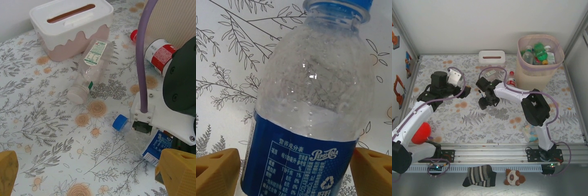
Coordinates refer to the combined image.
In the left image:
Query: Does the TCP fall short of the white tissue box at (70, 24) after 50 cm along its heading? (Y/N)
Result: N.
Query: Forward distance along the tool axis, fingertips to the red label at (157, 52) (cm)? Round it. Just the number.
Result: 30
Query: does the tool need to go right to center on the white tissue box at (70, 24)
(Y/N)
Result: N.
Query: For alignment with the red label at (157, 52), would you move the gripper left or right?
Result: right
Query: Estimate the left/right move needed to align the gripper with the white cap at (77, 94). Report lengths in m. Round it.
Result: left by 0.02
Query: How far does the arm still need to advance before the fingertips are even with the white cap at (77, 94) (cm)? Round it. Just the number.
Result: 23
